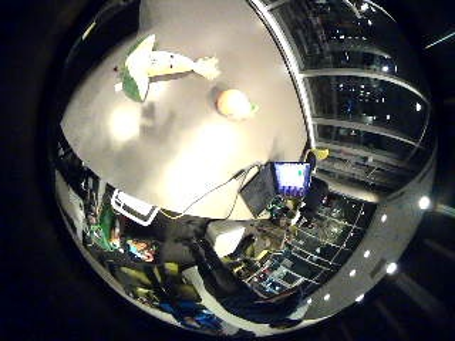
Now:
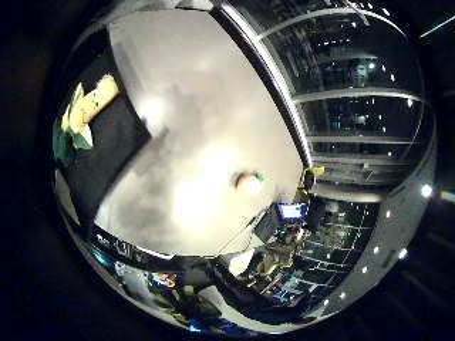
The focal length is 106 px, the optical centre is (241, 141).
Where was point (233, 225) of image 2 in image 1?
[210, 168]
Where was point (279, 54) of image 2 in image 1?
[290, 30]
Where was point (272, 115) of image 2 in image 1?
[272, 53]
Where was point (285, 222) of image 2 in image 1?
[282, 194]
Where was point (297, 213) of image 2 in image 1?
[299, 181]
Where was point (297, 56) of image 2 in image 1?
[309, 36]
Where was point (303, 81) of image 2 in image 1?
[313, 61]
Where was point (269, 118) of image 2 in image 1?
[269, 54]
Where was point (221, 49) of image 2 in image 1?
out of view
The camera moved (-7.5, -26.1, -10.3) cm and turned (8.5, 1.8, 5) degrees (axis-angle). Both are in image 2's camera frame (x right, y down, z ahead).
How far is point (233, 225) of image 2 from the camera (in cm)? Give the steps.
Same point in image 1: (210, 168)
Lens distortion: too large to triangulate
Depth ≈ 44.7 cm
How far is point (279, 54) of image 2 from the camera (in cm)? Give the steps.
Same point in image 1: (290, 30)
Lens distortion: too large to triangulate
Depth ≈ 162.9 cm
